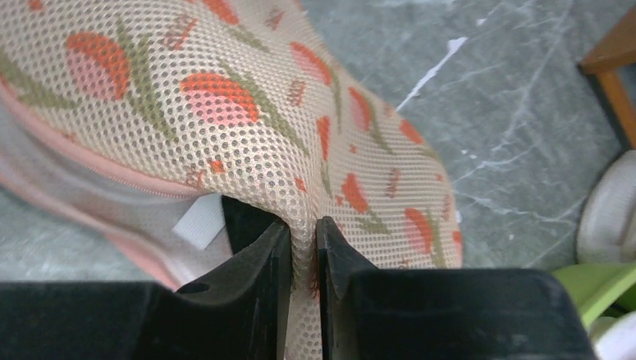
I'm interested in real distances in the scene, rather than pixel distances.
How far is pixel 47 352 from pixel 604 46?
0.462m

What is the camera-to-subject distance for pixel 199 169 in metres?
0.129

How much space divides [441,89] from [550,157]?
0.452 feet

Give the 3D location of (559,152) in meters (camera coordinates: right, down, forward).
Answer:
(0.234, -0.026, 0.342)

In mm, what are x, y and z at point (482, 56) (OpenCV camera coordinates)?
(144, -109, 310)

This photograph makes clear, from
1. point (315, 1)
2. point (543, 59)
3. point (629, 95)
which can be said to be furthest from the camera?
point (629, 95)

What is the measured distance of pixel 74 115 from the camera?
0.137m

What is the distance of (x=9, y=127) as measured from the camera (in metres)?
0.183

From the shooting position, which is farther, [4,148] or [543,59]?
[543,59]

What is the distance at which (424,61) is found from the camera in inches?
11.43

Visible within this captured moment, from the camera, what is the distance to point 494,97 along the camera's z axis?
0.315 meters

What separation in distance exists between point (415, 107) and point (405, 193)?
98mm

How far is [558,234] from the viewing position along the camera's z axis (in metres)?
0.341

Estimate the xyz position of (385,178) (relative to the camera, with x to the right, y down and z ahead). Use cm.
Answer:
(4.1, -0.1, 21.8)

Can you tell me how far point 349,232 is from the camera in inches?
7.56

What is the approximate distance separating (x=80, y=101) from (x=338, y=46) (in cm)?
18.1

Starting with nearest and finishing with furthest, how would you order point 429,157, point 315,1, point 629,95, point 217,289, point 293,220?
1. point 217,289
2. point 293,220
3. point 429,157
4. point 315,1
5. point 629,95

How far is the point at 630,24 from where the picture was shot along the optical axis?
34.6 centimetres

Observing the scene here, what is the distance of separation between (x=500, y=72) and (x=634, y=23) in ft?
0.520

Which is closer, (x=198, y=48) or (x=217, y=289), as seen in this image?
(x=217, y=289)

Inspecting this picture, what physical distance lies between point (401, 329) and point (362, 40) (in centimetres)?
27.0

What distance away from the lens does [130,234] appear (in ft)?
0.675
